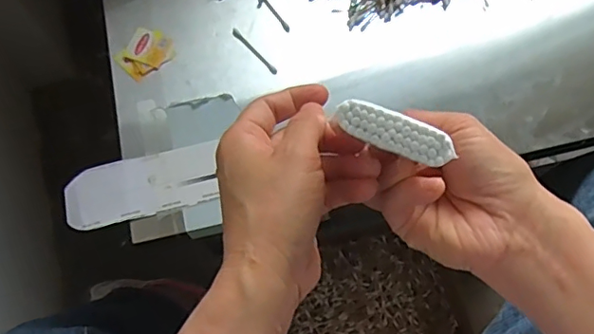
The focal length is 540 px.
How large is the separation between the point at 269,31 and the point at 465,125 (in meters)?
0.34

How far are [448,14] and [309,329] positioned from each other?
532 millimetres

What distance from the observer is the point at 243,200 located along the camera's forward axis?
0.28 meters

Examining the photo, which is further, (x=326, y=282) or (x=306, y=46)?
(x=326, y=282)

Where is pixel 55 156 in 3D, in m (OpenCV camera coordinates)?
(-0.442, -0.020, 0.995)

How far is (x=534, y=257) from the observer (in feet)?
0.93

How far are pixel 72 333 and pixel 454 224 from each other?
1.392 ft

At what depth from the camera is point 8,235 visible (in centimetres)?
81.6

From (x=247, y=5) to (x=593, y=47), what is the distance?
0.37 metres

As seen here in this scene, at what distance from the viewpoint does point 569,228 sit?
0.29 meters

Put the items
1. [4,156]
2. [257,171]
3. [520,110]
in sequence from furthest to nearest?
[4,156] > [520,110] > [257,171]

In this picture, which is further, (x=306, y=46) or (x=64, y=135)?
(x=64, y=135)

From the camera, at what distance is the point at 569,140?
0.54m

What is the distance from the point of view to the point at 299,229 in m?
0.27

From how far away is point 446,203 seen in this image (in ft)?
1.05

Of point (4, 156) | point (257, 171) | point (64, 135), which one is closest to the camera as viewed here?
point (257, 171)

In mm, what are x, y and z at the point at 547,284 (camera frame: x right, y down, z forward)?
(131, 61, 285)

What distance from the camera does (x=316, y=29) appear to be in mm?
592

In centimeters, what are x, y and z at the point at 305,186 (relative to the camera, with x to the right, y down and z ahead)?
(0.4, 1.0, 27.5)

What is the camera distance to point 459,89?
56.4cm

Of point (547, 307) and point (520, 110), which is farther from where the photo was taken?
point (520, 110)

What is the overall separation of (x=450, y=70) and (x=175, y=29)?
29.9 centimetres

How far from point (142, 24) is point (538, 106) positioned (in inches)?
16.91
